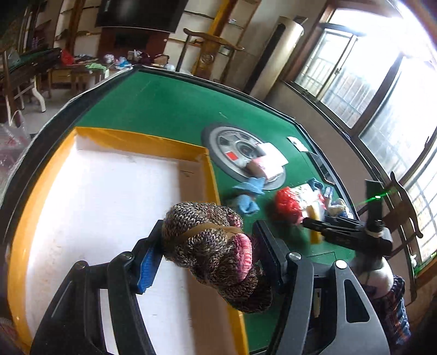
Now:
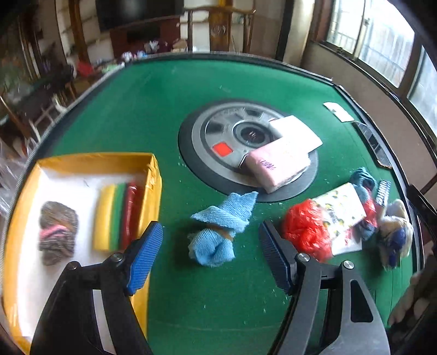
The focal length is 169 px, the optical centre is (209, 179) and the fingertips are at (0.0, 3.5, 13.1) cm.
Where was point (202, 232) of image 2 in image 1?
[241, 195]
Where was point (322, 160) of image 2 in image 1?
[288, 172]
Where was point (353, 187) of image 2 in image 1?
[310, 186]
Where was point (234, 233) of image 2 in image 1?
[255, 198]
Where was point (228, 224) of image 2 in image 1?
[254, 191]
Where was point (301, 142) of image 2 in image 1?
[277, 159]
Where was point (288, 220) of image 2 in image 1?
[278, 196]
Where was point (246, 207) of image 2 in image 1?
[260, 185]
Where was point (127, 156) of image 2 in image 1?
[184, 144]
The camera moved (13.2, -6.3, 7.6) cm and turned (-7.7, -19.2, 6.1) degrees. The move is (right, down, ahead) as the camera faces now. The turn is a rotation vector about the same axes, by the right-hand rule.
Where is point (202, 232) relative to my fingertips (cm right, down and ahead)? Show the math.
Match in image 1: (241, 195)
Lens distortion: small
Without the rotation = (241, 195) rotated by (7.7, 19.2, -6.1) degrees = (307, 165)
Disparity in x = 307 - 202 = 105 px
Pixels from centre = 307 - 209 = 98 px
Depth = (focal length · move right - pixels from centre · move ahead) / disparity = (169 · 13.2 - 98 · 7.6) / 105 = (2230.8 - 744.8) / 105 = 1486 / 105 = 14.2 cm
Right of the camera = (x - centre x) · depth / focal length = (202 - 209) · 14.2 / 169 = -0.6 cm
Down from the camera = (y - centre y) · depth / focal length = (232 - 179) · 14.2 / 169 = 4.5 cm
Offset = (right, down, depth) - fingertips = (-0.6, 4.5, 14.2) - (0.0, 3.5, 13.1) = (-0.6, 1.0, 1.1) cm
If I closed now, would that point be between the fingertips? maybe
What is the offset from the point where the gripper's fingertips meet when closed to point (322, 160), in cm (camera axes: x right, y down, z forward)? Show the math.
Match in image 1: (288, 172)
Lens distortion: too large to triangulate
Depth ≈ 23.0 cm
Right of the camera ≈ 18.5 cm
Down from the camera ≈ -3.2 cm
Offset = (right, down, depth) - fingertips = (18.5, -3.2, 23.0) - (0.0, 3.5, 13.1) = (18.5, -6.7, 9.9) cm
If I closed now, would that point be between the fingertips? no
